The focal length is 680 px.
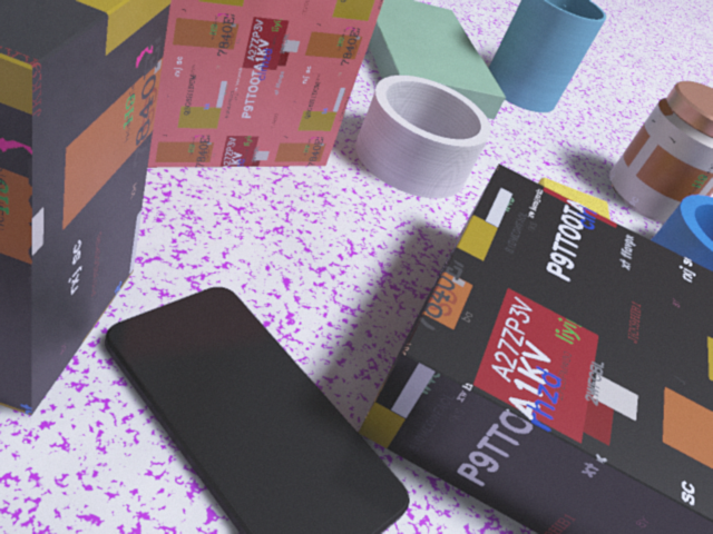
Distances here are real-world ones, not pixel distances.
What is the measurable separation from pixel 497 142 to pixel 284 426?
1.244 ft

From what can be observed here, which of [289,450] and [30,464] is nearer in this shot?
[30,464]

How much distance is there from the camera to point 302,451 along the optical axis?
1.015 ft

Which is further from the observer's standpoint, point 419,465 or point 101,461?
point 419,465

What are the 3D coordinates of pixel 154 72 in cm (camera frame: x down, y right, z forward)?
(-8.0, -8.3, 27.9)

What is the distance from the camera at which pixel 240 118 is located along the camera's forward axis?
1.419 feet

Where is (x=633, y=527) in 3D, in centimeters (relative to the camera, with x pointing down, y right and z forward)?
(11.5, 12.2, 30.0)

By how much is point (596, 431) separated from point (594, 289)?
0.101 metres

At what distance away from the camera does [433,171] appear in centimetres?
49.0

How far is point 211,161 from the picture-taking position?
448mm

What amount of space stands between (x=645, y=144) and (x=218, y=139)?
1.171ft

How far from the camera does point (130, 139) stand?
0.924ft

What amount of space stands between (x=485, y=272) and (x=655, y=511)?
134 mm

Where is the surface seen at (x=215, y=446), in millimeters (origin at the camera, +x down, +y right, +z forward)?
(78, -61, 297)

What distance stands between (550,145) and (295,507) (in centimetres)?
46.0

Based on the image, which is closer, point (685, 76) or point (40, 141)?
point (40, 141)

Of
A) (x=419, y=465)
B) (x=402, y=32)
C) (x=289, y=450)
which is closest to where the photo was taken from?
(x=289, y=450)

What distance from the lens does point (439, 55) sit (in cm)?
64.3

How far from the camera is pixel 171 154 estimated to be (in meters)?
0.430

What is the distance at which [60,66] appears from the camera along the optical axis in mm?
198

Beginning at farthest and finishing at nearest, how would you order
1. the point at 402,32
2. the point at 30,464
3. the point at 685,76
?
1. the point at 685,76
2. the point at 402,32
3. the point at 30,464

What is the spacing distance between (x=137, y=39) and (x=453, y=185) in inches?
11.91

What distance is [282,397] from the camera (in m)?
0.327
